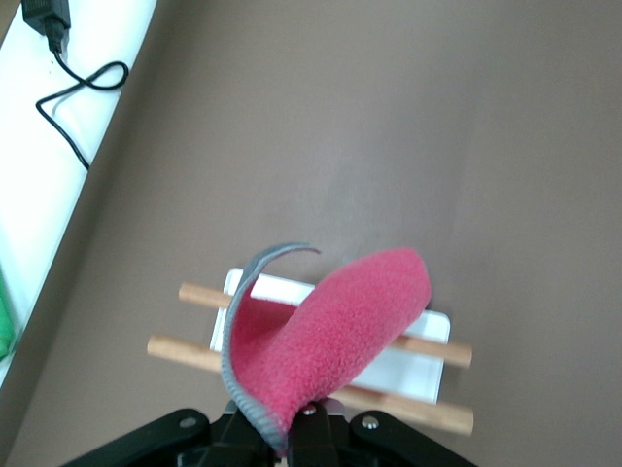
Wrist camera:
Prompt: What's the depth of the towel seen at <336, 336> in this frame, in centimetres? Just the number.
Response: 14.8

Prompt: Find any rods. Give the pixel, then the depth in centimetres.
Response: <179, 352>, 28.3 cm

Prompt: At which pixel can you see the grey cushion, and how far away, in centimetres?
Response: Not in view.

